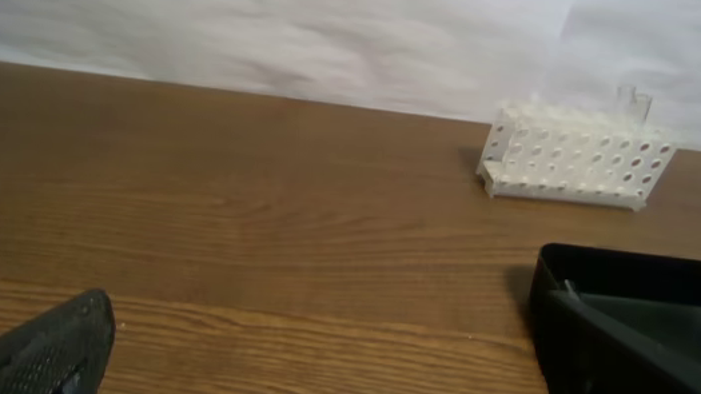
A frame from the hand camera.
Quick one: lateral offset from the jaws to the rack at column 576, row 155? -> My estimate is 24.6 centimeters right.
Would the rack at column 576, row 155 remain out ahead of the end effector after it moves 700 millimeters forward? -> no
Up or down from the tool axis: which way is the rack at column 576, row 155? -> It's down.
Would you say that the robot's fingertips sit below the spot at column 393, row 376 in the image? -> No.
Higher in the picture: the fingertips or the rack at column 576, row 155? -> The rack at column 576, row 155 is higher in the picture.
